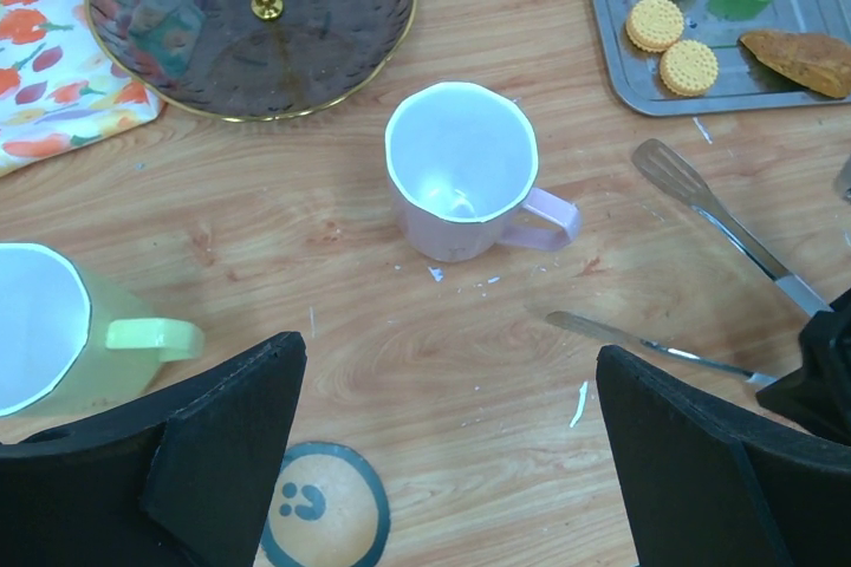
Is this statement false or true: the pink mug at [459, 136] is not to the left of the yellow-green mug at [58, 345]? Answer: true
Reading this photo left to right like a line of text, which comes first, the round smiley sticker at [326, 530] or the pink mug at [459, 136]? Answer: the round smiley sticker
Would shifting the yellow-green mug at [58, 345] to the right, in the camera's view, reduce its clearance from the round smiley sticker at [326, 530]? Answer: yes
